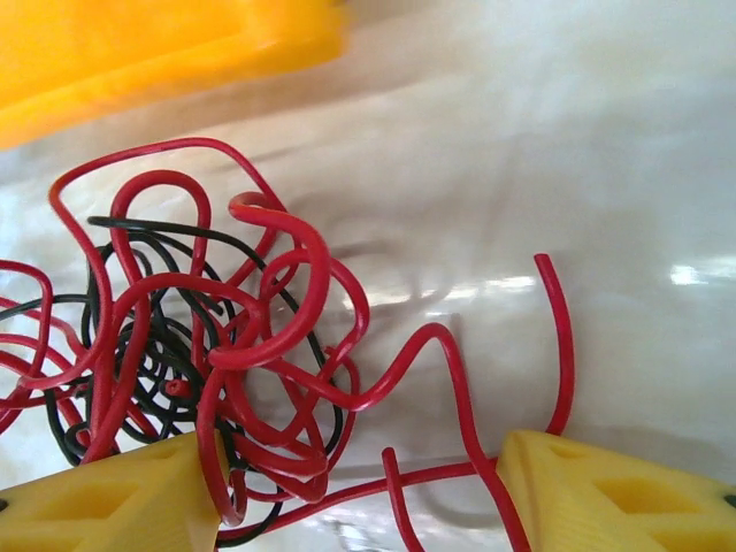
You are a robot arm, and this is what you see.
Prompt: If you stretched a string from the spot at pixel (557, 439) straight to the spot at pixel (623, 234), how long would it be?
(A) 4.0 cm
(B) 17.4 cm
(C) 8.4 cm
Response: A

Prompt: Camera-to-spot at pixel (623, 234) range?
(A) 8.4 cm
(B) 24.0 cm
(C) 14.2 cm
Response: A

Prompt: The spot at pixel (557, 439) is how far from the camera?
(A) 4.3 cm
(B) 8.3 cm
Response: B

